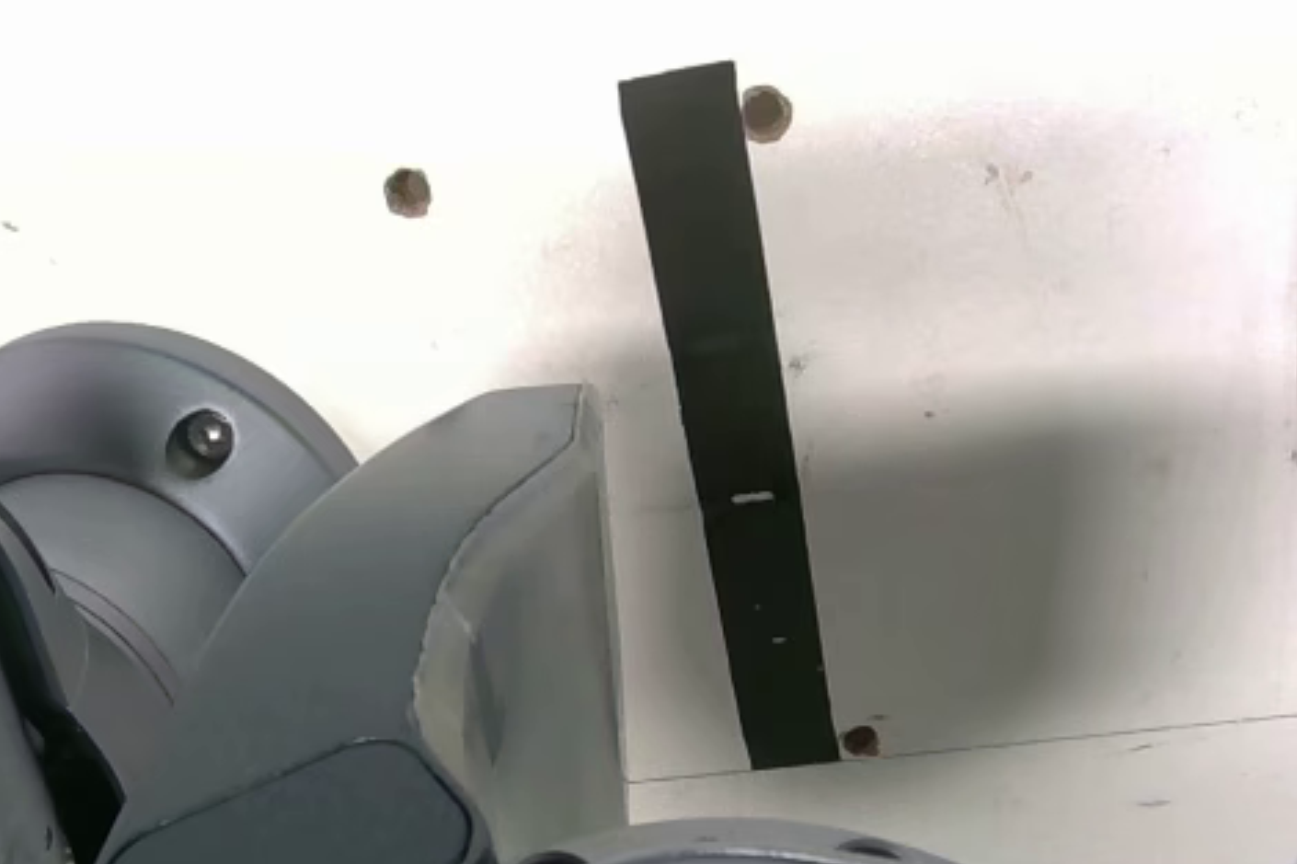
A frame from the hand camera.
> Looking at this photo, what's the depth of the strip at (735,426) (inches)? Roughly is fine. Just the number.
8
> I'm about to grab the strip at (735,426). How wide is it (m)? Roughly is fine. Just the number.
0.02
